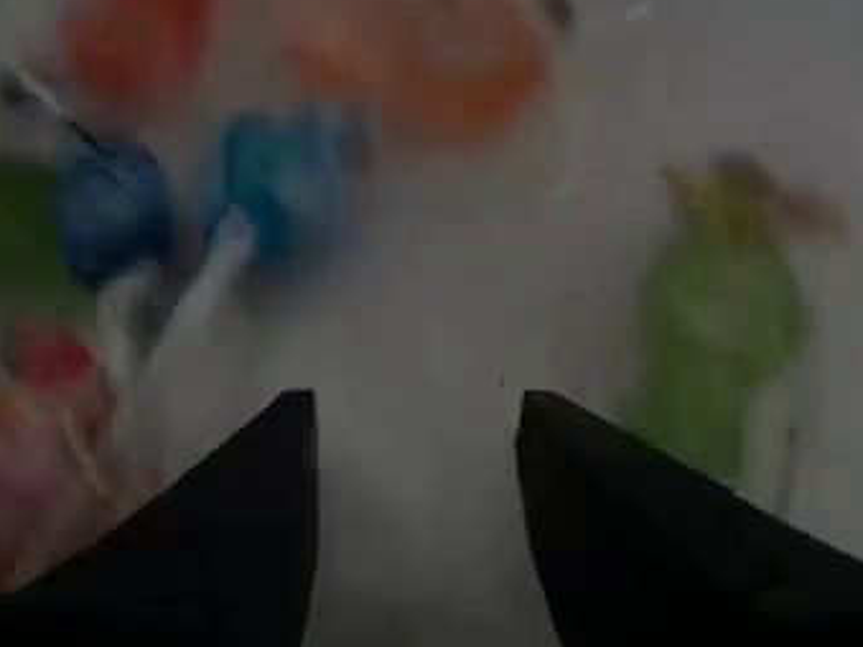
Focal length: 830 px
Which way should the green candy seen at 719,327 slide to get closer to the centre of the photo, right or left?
left
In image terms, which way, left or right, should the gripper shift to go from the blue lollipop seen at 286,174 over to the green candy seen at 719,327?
right
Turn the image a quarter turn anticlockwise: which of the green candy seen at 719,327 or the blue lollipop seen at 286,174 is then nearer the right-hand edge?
the green candy
